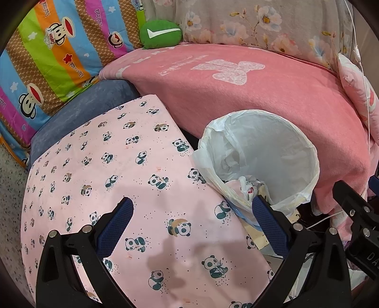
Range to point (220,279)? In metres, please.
about 0.140 m
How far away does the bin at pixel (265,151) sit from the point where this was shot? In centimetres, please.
about 38.4 cm
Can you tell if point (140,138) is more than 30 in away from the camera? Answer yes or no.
no
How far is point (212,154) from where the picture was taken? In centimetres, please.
about 29.6 cm
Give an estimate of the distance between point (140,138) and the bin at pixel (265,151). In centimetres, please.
about 33.9 cm
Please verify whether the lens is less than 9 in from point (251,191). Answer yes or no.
no
